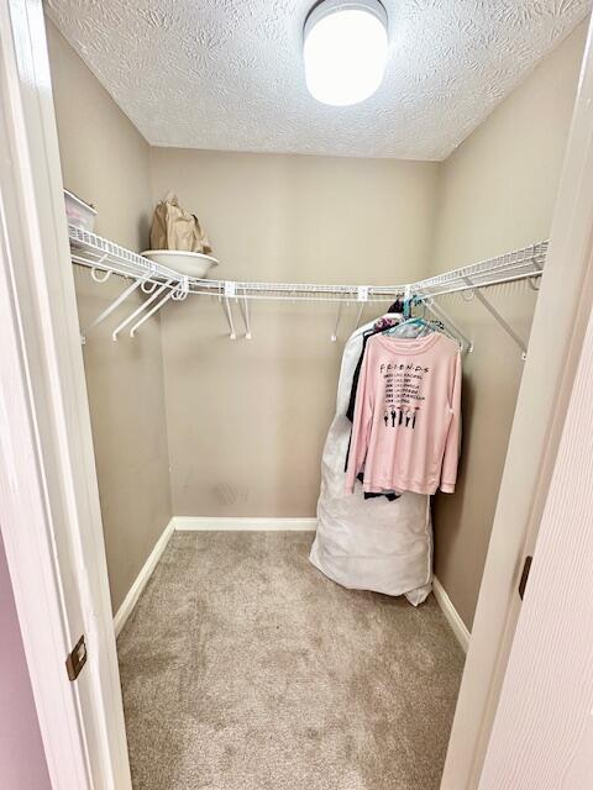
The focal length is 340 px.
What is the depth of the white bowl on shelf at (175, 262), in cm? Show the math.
Opposite edges: (141, 253), (215, 266)
True size ≈ 37.0 cm
Size in the image = sqrt((215 - 141)^2 + (266 - 253)^2) = 75 px
Depth = focal length * true size / size in the image = 340 * 37.0 / 75 = 167.7 cm
